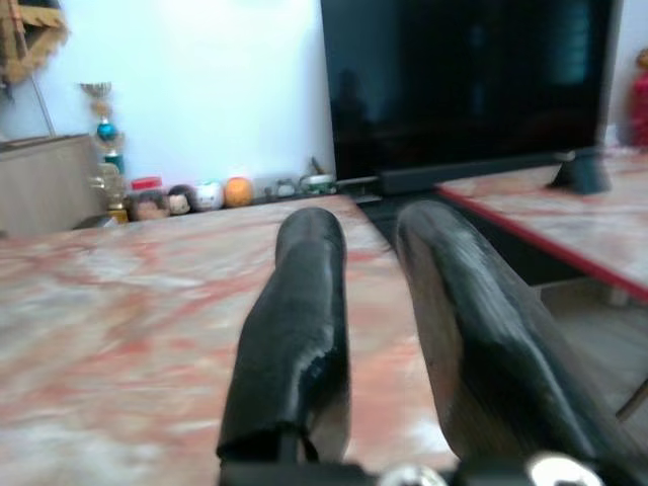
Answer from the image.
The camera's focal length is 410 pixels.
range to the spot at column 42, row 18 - 51.7 in
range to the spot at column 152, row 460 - 11.2 in
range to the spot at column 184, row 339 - 16.8 in
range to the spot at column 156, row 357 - 15.8 in
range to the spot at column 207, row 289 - 21.2 in
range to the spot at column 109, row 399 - 13.8 in
